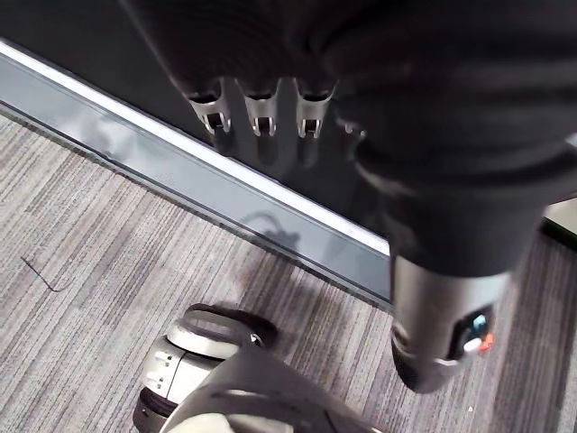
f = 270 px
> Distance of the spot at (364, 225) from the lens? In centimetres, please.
Depth: 46 centimetres.
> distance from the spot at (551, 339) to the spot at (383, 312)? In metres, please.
About 0.37 metres.
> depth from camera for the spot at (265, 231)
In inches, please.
Estimated at 17 inches.
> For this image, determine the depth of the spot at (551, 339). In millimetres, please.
It's roughly 580 millimetres from the lens.
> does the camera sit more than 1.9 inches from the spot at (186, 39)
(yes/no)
yes
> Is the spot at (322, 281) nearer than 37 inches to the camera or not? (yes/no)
yes
